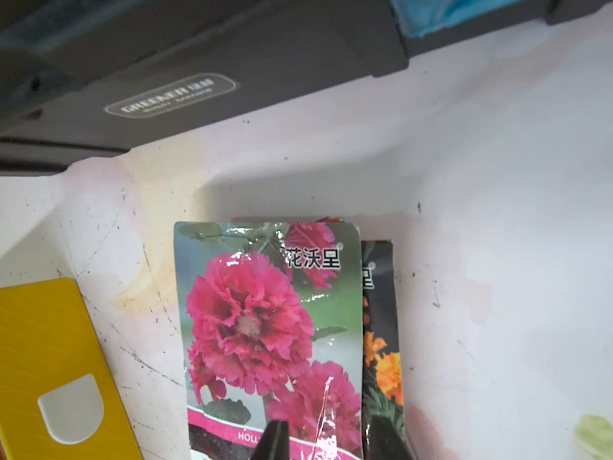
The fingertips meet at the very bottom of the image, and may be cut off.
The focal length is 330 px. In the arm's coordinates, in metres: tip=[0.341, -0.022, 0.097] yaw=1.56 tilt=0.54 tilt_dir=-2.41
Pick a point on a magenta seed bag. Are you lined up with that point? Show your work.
Magenta seed bag: pixel (269, 280)
Where the gripper would land: (374, 361)
Gap right in the image ≈ -0.052 m
Gap up in the image ≈ 0.030 m
Image right, in the arm's axes = (cos(yaw), sin(yaw)) = (cos(1.56), sin(1.56)) = (0.011, 1.000)
Image up, in the arm's axes = (-sin(yaw), cos(yaw)) = (-1.000, 0.011)
Move = gap right * image right + gap up * image up = -0.052 * (0.011, 1.000) + 0.030 * (-1.000, 0.011) = (-0.031, -0.052) m
New position = tip + move = (0.341, -0.022) + (-0.031, -0.052) = (0.310, -0.074) m
Distance to move = sqrt((-0.031)^2 + (-0.052)^2) = 0.061 m
Lined up (within 0.02 m)? 0.061 >= 0.02, so no
